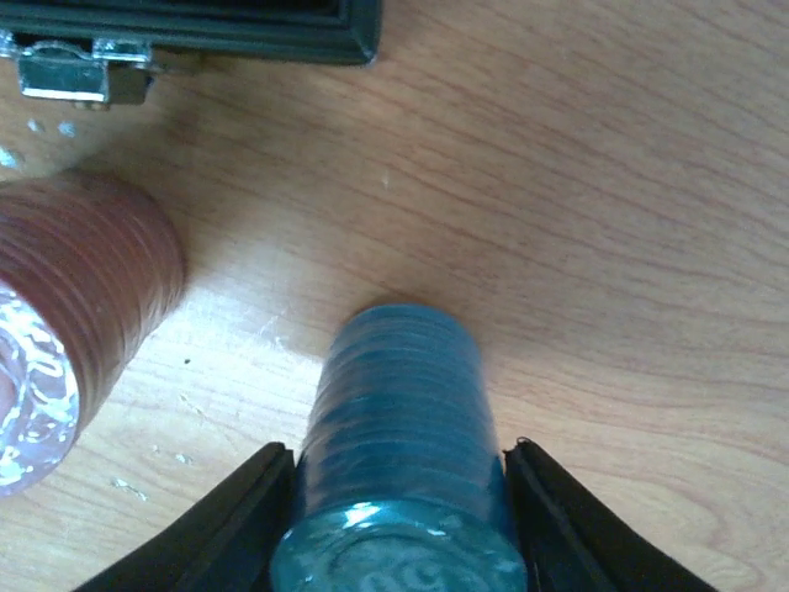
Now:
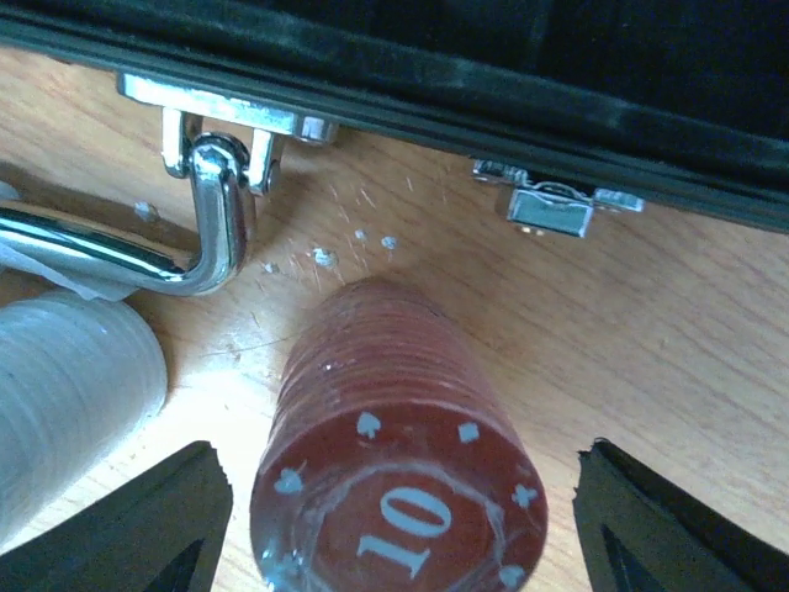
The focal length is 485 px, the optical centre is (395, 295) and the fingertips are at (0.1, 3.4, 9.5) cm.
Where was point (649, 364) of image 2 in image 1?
[375, 211]
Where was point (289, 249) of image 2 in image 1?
out of view
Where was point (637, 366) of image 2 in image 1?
[364, 215]
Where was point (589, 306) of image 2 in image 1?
[293, 159]
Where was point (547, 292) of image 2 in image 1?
[247, 153]
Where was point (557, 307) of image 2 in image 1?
[262, 167]
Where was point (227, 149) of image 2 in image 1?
out of view
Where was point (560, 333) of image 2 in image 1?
[273, 194]
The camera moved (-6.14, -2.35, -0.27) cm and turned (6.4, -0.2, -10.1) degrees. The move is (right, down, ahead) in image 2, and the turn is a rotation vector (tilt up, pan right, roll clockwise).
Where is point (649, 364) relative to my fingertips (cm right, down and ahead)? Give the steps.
Match in image 1: (375, 211)
Lens distortion: small
Without the rotation = (375, 211) rotated by (-6.4, 0.2, 10.1) degrees = (387, 264)
Disparity in x = 387 - 649 = -262 px
Pixels from centre = 387 - 395 = -8 px
Depth = (focal length * move right - pixels from centre * move ahead) / disparity = (485 * (-6.14) - (-8) * (-0.27)) / (-262) = (-2977.9 - 2.16) / (-262) = -2980.06 / (-262) = 11.4 cm
Right of the camera = (x - centre x) * depth / focal length = (649 - 395) * 11.4 / 485 = 6.0 cm
Down from the camera = (y - centre y) * depth / focal length = (364 - 295) * 11.4 / 485 = 1.6 cm
From the fingertips = (right, down, depth) - fingertips = (6.0, 1.6, 11.4) - (0.1, 3.4, 9.5) = (5.9, -1.8, 1.9) cm
Between the fingers? no
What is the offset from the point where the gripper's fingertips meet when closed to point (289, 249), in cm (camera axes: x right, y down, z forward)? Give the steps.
Match in image 1: out of view, so can't triangulate
Depth by eye ≈ 10.9 cm
Right of the camera = (x - centre x) * depth / focal length = (289 - 395) * 10.9 / 485 = -2.4 cm
Down from the camera = (y - centre y) * depth / focal length = (249 - 295) * 10.9 / 485 = -1.0 cm
From the fingertips = (right, down, depth) - fingertips = (-2.4, -1.0, 10.9) - (0.1, 3.4, 9.5) = (-2.5, -4.4, 1.4) cm
Between the fingers? no
